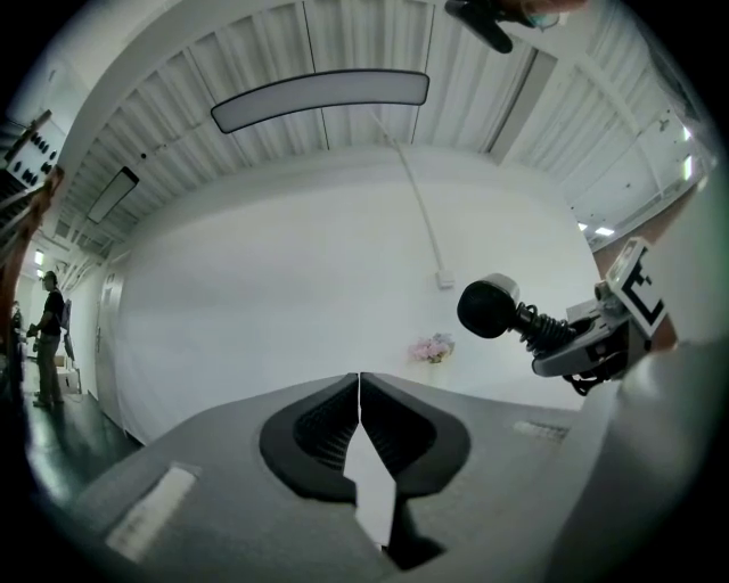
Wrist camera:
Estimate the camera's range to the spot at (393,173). around 111.0 centimetres
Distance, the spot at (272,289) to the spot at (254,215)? around 60.5 centimetres
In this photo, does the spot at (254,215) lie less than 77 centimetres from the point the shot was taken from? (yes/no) no
